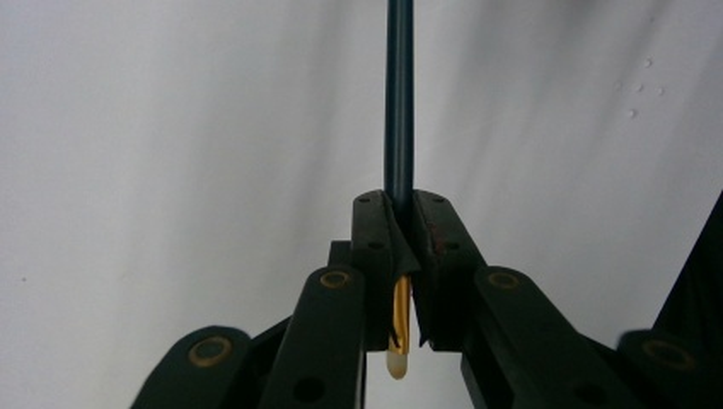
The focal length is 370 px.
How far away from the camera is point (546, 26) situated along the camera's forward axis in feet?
0.549

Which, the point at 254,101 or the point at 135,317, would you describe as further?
the point at 135,317

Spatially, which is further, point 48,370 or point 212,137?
point 48,370

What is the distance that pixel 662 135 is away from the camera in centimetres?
17.5

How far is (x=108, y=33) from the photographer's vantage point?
18.0 cm

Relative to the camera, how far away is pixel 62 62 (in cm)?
18.4

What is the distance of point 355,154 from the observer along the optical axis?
18.5 centimetres

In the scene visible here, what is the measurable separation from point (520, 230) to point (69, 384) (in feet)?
0.924

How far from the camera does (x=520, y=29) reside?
0.168 m

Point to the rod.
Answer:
(398, 103)

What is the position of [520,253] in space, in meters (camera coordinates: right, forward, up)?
(0.082, 0.192, -0.025)

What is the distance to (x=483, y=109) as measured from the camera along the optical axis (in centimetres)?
17.7

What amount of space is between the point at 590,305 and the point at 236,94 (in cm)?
21.4

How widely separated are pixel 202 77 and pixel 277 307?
0.127m

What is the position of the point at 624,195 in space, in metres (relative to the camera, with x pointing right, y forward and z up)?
(0.130, 0.182, 0.005)

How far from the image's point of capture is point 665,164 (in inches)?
7.01

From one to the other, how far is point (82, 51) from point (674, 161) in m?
0.295

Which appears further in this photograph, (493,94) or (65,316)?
(65,316)
